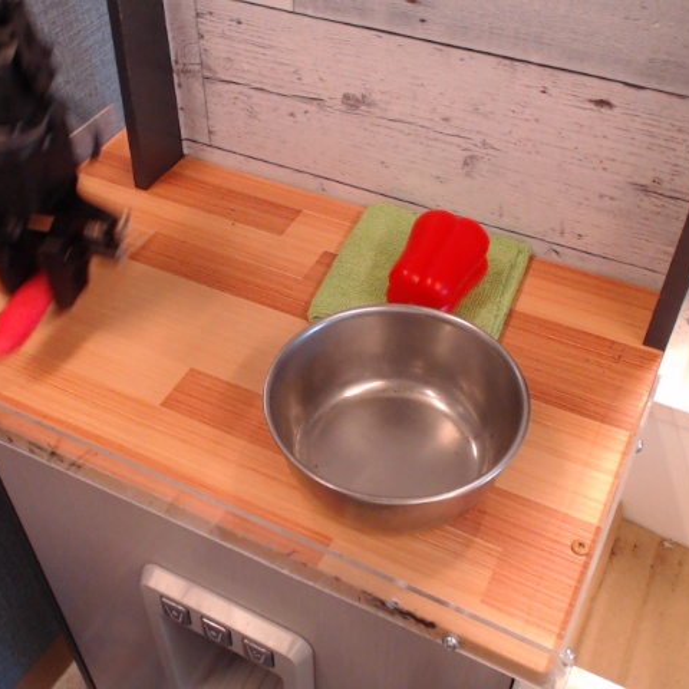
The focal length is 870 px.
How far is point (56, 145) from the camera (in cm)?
44.8
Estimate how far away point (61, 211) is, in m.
0.447
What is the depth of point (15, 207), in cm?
44.7
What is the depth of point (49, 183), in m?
0.449
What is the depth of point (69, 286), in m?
0.476
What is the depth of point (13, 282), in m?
0.490
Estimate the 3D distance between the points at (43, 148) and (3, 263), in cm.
7.6
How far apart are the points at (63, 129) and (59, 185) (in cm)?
2.9
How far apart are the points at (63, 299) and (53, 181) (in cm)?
6.8
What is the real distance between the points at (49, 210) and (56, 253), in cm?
2.4
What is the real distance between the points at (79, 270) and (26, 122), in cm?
10.3
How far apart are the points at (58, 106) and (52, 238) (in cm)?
6.7
